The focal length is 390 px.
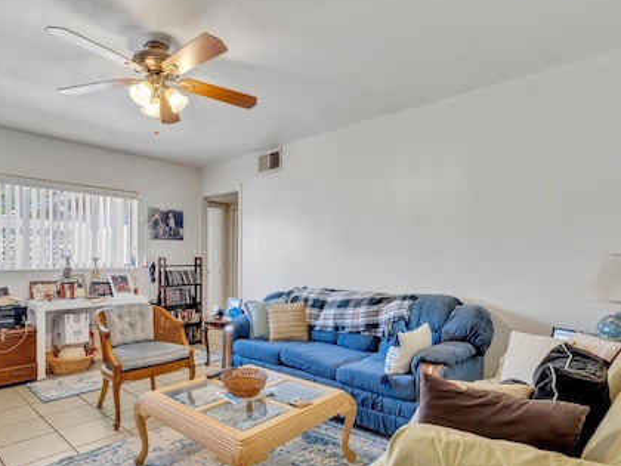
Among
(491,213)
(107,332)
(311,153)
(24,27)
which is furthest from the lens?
(311,153)

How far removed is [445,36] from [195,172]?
162 inches

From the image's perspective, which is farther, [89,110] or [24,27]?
[89,110]

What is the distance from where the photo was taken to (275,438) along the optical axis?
178cm

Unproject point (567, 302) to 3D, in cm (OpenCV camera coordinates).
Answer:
(181, 51, 293)

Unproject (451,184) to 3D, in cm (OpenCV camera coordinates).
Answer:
(119, -40, 350)

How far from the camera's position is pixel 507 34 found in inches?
101

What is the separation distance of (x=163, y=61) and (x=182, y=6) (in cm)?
31

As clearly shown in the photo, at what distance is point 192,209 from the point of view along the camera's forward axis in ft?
18.7

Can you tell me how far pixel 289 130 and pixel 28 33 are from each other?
2461mm

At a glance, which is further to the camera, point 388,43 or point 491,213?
point 491,213

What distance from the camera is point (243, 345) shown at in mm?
3588

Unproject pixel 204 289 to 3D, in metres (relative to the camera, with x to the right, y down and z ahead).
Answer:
(-1.62, 0.86, 5.74)

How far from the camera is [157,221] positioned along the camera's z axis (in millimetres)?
5194

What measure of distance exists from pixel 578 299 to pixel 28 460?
3762 mm

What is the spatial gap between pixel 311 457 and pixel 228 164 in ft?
13.4

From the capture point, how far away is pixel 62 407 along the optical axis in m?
2.93

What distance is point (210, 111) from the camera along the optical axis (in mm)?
3607

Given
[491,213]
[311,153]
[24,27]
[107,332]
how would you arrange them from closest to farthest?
1. [24,27]
2. [107,332]
3. [491,213]
4. [311,153]

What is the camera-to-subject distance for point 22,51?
95.9 inches

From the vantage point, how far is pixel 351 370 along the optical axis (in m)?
2.78

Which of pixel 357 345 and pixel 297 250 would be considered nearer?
pixel 357 345

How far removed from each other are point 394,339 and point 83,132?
3.76 meters
